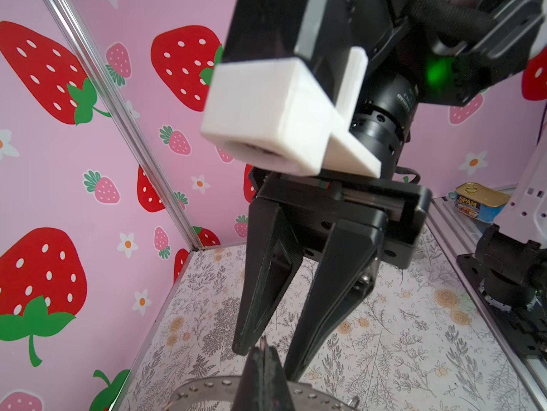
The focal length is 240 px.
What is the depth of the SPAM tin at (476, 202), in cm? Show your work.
Actual size ≈ 7.6 cm
Edge pixels: (471, 217), (483, 186)
Size in the image = sqrt((483 - 471)^2 + (217 - 186)^2) = 33 px
Depth = focal length * actual size / size in the image = 240 * 7.6 / 33 = 55.3 cm
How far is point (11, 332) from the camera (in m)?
0.396
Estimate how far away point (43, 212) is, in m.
0.465
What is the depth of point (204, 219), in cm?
83.9
